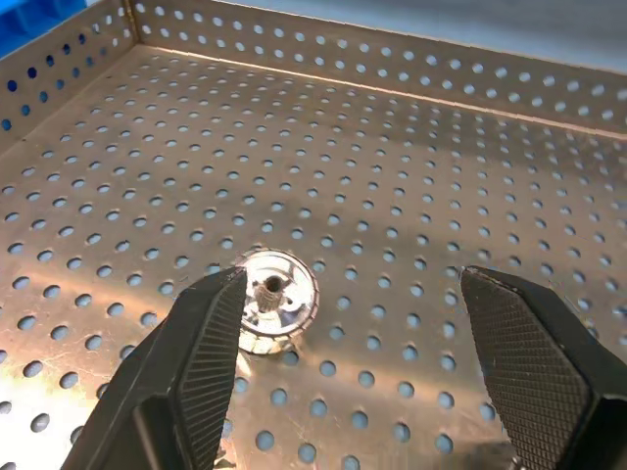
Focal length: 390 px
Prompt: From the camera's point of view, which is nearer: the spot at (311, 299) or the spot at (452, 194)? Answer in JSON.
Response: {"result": "spot at (311, 299)"}

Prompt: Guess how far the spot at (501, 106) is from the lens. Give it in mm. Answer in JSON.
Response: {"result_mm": 330}

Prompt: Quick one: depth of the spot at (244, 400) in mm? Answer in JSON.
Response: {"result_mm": 168}

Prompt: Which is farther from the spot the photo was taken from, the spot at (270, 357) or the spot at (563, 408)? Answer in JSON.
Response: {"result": "spot at (270, 357)"}

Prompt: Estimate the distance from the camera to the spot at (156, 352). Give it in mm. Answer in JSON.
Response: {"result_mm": 67}

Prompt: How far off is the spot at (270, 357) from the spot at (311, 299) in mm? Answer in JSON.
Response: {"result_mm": 33}

